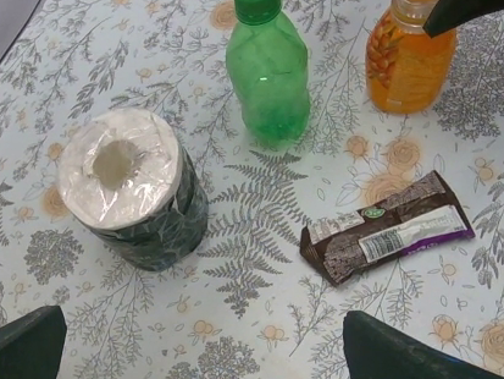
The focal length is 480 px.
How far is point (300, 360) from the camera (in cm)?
38.2
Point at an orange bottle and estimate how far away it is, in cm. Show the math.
Location: (406, 62)
Edge pixels: (376, 26), (453, 52)
Size in pixels = sqrt((453 - 376)^2 + (52 - 26)^2) = 81 px
True size: about 6.1 cm
Depth = focal length * true size / size in pixels = 480 * 6.1 / 81 = 36.1 cm
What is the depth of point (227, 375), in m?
0.392
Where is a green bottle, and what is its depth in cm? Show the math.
Location: (266, 49)
Edge pixels: (226, 57), (306, 53)
Size in pixels = sqrt((306 - 226)^2 + (57 - 53)^2) = 80 px
True size: about 5.9 cm
Depth = focal length * true size / size in pixels = 480 * 5.9 / 80 = 35.4 cm
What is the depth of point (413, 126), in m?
0.419
